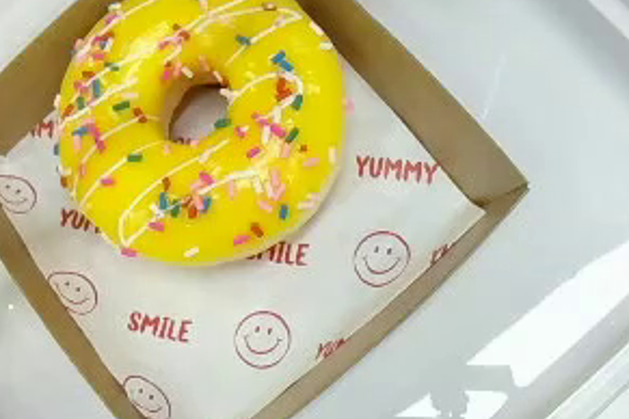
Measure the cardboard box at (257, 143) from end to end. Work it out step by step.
Physical span ≈ 13.5 cm
Edges: (48, 330), (386, 30)
Span in the image = √((386 - 48)² + (330 - 30)²) = 452 px
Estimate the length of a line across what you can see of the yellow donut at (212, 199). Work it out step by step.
Physical span ≈ 8.7 cm
Edges: (61, 117), (344, 117)
Span in the image = 344 - 61 = 283 px
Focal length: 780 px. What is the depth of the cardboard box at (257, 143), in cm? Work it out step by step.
Depth = focal length · physical span / span in the image = 780 · 13.5 / 452 = 23.3 cm
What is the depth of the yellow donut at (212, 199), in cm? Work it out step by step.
Depth = focal length · physical span / span in the image = 780 · 8.7 / 283 = 24.0 cm
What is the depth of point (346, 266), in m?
0.243
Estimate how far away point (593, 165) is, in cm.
23.2
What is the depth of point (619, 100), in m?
0.231
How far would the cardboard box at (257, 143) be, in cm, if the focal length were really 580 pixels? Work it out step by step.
Depth = focal length · physical span / span in the image = 580 · 13.5 / 452 = 17.3 cm
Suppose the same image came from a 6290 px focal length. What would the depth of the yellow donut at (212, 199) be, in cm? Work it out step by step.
Depth = focal length · physical span / span in the image = 6290 · 8.7 / 283 = 193.4 cm
